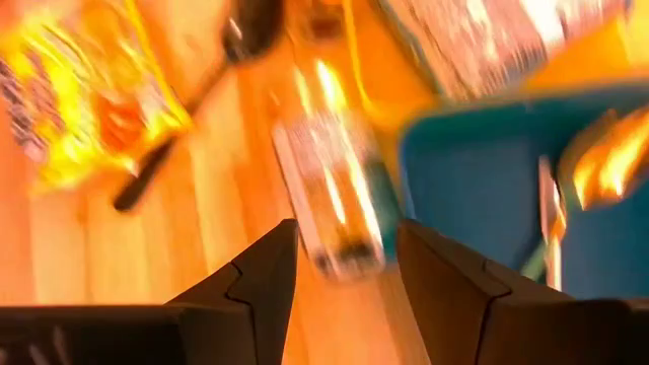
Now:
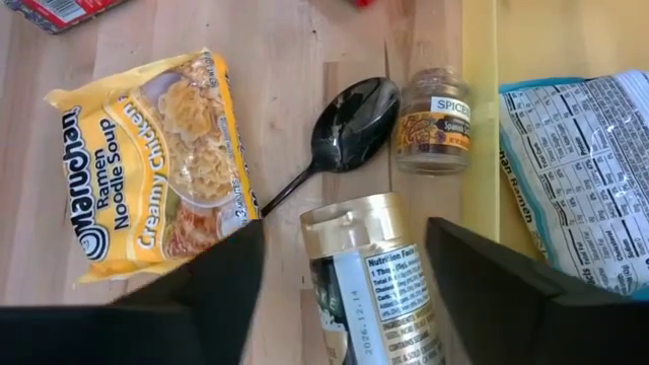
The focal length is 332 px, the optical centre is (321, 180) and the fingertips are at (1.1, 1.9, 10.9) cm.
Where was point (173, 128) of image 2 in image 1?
[88, 41]
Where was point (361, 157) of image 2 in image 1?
[261, 38]
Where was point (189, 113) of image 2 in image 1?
[100, 25]
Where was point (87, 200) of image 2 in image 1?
[25, 120]
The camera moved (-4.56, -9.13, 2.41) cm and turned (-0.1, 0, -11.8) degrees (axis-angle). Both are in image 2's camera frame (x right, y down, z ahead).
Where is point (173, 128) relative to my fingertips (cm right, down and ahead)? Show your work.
Match in image 1: (88, 41)
Lens distortion: small
Corrected for the turn = (88, 41) rotated by (0.1, 0, 11.8) degrees = (121, -4)
Disparity in y = -4 − 128 = -132 px
Pixels from centre = -4 − 180 = -184 px
Depth = (focal length × move down − pixels from centre × move ahead) / disparity = (332 × (-9.13) − (-184) × 2.41) / (-132) = (-3031.16 − (-443.44)) / (-132) = -2587.72 / (-132) = 19.6 cm
Right of the camera = (x − centre x) × depth / focal length = (173 − 321) × 19.6 / 332 = -8.7 cm
Down from the camera = (y − centre y) × depth / focal length = (128 − 180) × 19.6 / 332 = -3.1 cm
Offset = (right, down, depth) − fingertips = (-8.7, -3.1, 19.6) − (1.1, 1.9, 10.9) = (-9.8, -5.0, 8.7) cm
Is that point where the fingertips would close? no
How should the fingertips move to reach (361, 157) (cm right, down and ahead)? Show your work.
Match in image 1: (261, 38)
Lens distortion: small
Corrected for the turn = (261, 38) rotated by (0.1, 0, 11.8) degrees = (291, 28)
Disparity in y = 28 − 157 = -129 px
Pixels from centre = 28 − 180 = -152 px
Depth = (focal length × move down − pixels from centre × move ahead) / disparity = (332 × (-9.13) − (-152) × 2.41) / (-129) = (-3031.16 − (-366.32)) / (-129) = -2664.84 / (-129) = 20.7 cm
Right of the camera = (x − centre x) × depth / focal length = (361 − 321) × 20.7 / 332 = 2.5 cm
Down from the camera = (y − centre y) × depth / focal length = (157 − 180) × 20.7 / 332 = -1.4 cm
Offset = (right, down, depth) − fingertips = (2.5, -1.4, 20.7) − (1.1, 1.9, 10.9) = (1.4, -3.3, 9.8) cm
Is that point where the fingertips would close? no
